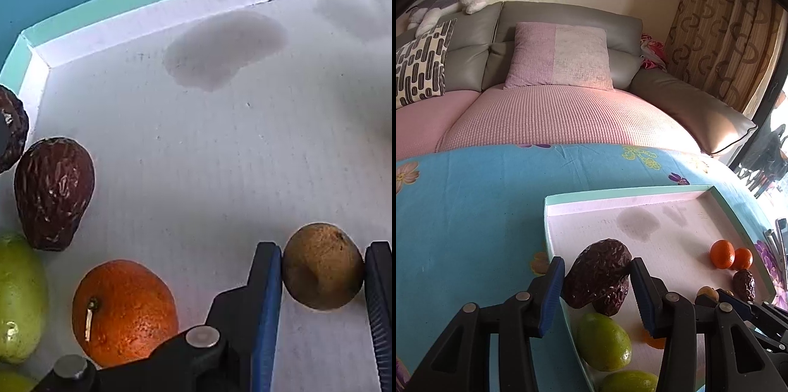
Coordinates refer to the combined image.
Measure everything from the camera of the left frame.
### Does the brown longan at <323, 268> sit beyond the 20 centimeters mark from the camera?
No.

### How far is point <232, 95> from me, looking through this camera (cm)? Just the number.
18

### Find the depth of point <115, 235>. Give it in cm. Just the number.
17

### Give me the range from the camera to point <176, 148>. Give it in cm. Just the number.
18

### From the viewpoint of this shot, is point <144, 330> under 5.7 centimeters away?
No.

